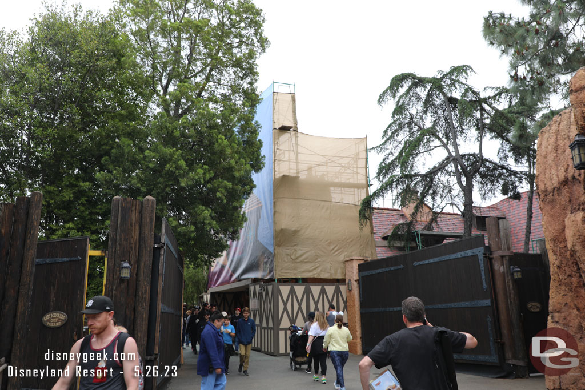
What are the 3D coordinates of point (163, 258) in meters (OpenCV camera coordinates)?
(-2.36, 1.17, 8.00)

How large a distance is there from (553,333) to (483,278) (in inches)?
98.4

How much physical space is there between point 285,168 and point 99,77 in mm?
8391

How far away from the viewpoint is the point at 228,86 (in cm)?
1742

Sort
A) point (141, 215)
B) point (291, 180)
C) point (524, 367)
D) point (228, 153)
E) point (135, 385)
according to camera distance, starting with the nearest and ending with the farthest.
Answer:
point (135, 385) < point (141, 215) < point (524, 367) < point (228, 153) < point (291, 180)

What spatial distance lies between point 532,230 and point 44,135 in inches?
882

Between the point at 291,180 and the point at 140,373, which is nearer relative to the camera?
the point at 140,373

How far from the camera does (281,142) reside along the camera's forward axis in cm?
2009

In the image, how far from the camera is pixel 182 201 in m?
15.2

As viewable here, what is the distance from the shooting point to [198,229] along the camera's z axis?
50.1 feet

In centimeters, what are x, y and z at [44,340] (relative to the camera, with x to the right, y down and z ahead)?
(-441, 259, 780)

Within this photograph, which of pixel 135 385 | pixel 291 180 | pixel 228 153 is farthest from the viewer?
pixel 291 180

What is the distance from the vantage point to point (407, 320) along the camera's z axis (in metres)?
3.46

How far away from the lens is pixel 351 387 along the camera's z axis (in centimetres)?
966

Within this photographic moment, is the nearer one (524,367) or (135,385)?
(135,385)

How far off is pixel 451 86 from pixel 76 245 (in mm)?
14505

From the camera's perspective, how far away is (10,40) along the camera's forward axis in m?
15.6

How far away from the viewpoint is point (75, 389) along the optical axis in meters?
7.41

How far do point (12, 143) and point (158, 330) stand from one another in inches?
420

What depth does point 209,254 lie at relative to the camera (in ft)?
58.3

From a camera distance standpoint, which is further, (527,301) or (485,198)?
(485,198)

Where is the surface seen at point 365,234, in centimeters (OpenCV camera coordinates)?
(340, 185, 2036)

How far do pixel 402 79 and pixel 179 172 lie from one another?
9.51 meters
